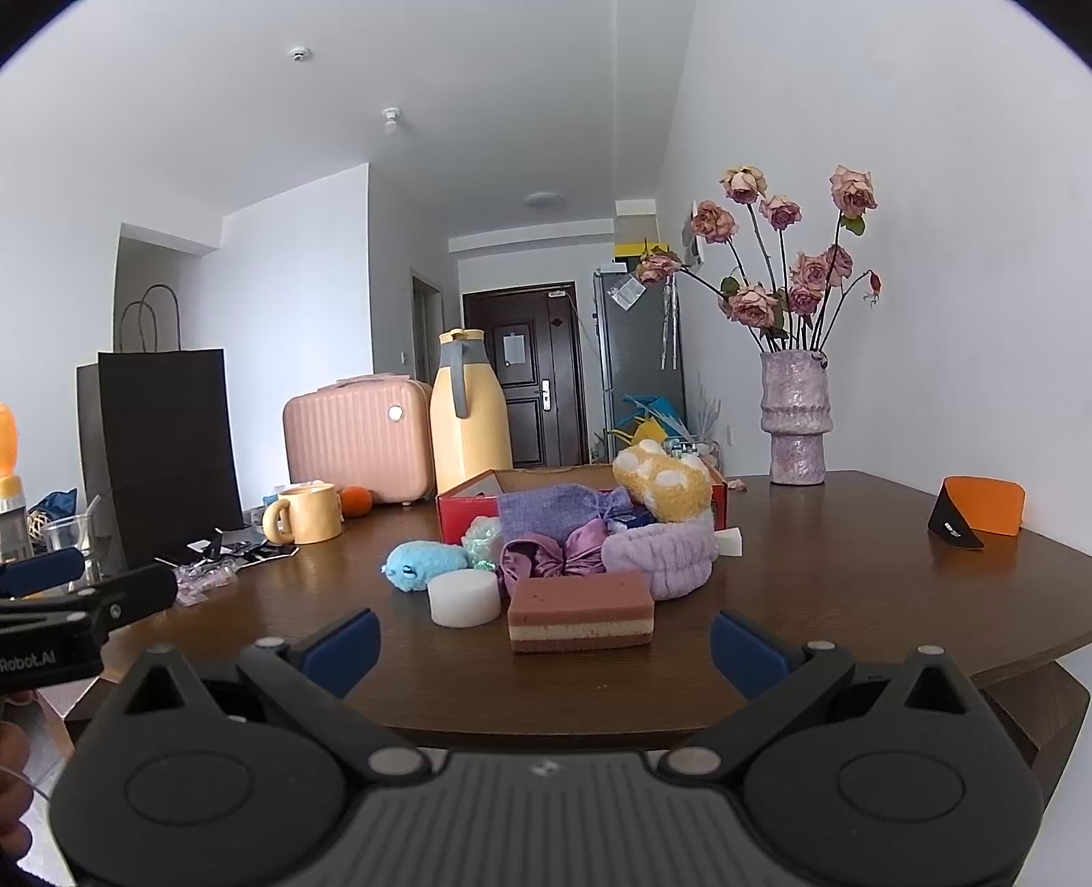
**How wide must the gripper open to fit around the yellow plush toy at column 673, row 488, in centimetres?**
5.4

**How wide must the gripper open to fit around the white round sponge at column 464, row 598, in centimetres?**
5.7

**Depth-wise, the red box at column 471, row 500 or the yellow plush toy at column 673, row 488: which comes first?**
yellow plush toy

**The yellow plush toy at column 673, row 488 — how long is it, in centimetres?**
10.0

